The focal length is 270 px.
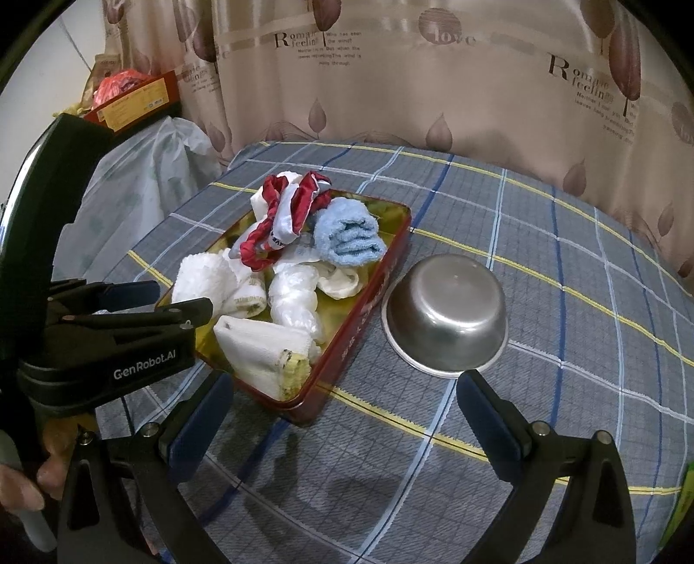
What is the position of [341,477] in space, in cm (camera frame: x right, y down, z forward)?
(-0.3, 13.0, 15.8)

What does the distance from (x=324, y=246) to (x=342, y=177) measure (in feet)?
0.849

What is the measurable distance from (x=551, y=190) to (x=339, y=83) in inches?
18.23

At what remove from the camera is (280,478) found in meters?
0.158

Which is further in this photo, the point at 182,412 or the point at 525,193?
the point at 525,193

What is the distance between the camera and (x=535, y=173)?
0.371m

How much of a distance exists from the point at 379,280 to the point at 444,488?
0.574ft

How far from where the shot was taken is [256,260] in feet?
0.728

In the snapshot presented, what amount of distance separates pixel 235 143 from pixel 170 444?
0.706 m

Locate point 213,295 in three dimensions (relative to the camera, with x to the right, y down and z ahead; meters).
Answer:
(-0.109, 0.001, 0.202)

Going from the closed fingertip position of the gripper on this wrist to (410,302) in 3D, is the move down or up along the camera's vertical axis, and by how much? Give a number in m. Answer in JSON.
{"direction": "up", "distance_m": 0.030}

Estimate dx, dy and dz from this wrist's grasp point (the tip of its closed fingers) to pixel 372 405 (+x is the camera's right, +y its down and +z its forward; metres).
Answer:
(0.020, 0.049, 0.065)

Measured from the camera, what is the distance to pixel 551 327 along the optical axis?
0.709ft

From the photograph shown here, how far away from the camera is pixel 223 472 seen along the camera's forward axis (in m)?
0.159

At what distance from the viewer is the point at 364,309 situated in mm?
210

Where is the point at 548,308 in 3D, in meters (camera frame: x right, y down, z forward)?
(0.222, 0.015, 0.231)

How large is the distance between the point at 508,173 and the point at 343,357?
1.467 ft

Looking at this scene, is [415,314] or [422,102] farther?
[422,102]

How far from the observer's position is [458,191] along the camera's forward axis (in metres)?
0.374

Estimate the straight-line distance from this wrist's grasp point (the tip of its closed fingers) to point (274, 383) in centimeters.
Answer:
6.0

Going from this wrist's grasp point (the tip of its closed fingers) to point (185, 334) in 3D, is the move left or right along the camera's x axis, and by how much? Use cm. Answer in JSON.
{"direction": "left", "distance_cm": 7.1}

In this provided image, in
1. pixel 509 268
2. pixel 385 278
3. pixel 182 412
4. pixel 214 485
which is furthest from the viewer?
pixel 509 268

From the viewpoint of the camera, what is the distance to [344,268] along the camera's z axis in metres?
0.245

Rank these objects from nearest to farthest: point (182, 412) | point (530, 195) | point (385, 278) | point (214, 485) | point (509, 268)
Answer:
1. point (182, 412)
2. point (214, 485)
3. point (385, 278)
4. point (509, 268)
5. point (530, 195)

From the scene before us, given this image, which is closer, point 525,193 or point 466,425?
point 466,425

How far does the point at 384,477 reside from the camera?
155mm

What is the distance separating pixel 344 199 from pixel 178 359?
233 mm
